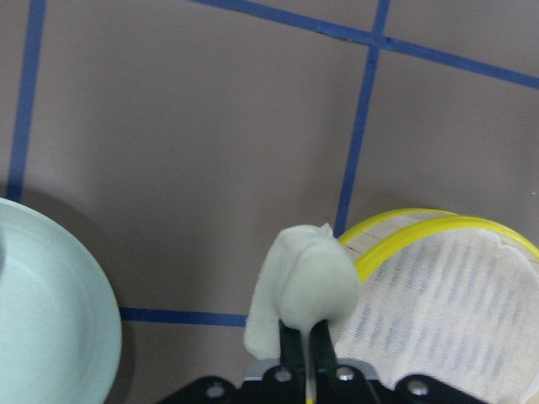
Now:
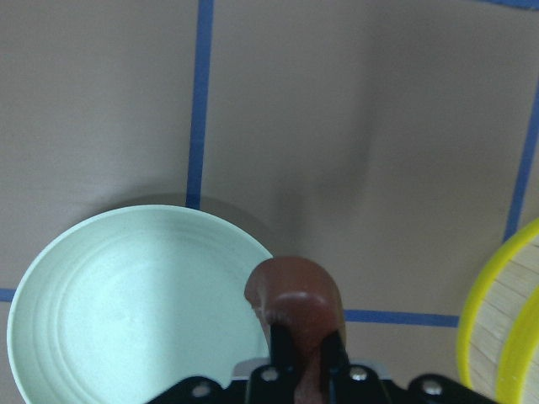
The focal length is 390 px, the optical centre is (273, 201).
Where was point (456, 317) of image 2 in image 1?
hidden
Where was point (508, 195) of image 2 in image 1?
[334, 205]
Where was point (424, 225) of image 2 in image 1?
[255, 230]
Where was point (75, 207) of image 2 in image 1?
out of view
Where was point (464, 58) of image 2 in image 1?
[291, 77]
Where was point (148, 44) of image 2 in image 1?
out of view
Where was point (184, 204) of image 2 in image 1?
[4, 194]
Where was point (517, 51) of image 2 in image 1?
[339, 76]
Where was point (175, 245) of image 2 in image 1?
out of view
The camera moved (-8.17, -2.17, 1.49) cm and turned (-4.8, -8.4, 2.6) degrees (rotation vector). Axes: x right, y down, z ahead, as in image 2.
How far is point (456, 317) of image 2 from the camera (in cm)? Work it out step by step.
Match in image 1: hidden, so can't triangulate
Depth: about 30.9 cm
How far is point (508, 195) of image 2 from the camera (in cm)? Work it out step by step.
Match in image 1: (334, 205)
Lens distortion: small
With the camera's turn undone = (334, 205) rotated by (4.8, 8.4, -2.6) degrees = (394, 168)
Parallax in x = 394 - 508 = -114 px
Pixels from centre = 394 - 273 = 121 px
Depth = (focal length * move right - pixels from centre * move ahead) / parallax = (390 * (-8.17) - 121 * 1.49) / (-114) = (-3186.3 - 180.29) / (-114) = -3366.59 / (-114) = 29.5 cm
